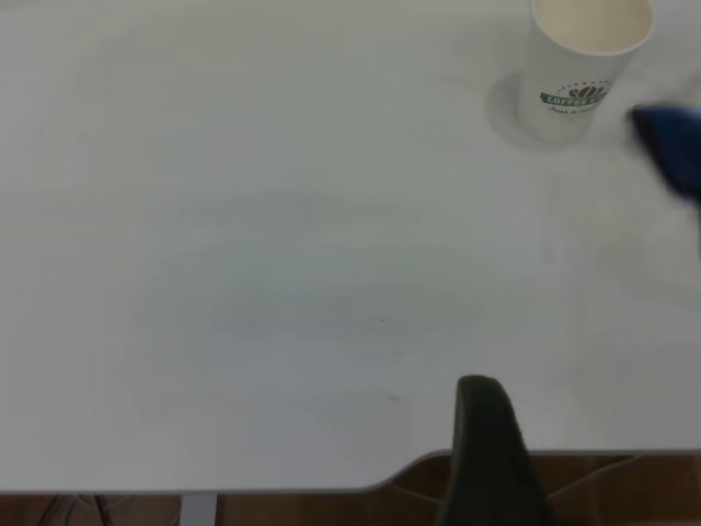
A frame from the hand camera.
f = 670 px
From the viewpoint of this photo, the surface at (172, 364) is 49.6 cm away.
From the viewpoint of this photo, the surface at (414, 156) is 57.6 cm away.
From the viewpoint of this photo, the surface at (528, 445) is 47.1 cm away.
From the viewpoint of this photo, the surface at (34, 117) is 59.3 cm away.
From the viewpoint of this photo, the surface at (251, 32) is 63.7 cm away.
From the viewpoint of this photo, the surface at (25, 470) is 46.4 cm away.
Relative to the camera, the surface at (427, 436) sits at a depth of 47.3 cm.
